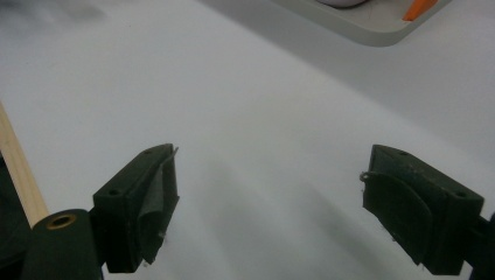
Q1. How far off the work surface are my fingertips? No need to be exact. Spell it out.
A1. three centimetres

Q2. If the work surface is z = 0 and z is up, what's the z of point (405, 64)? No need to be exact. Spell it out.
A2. zero centimetres

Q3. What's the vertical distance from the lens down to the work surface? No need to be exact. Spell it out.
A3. twelve centimetres

